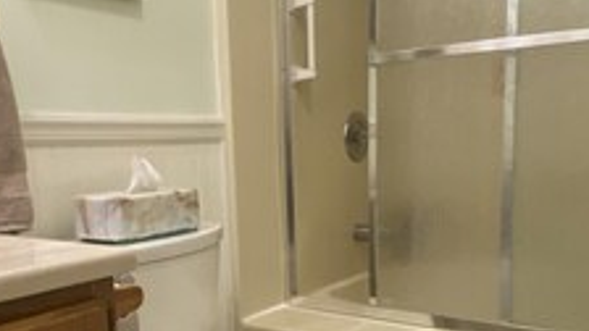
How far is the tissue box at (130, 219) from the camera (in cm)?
130.8
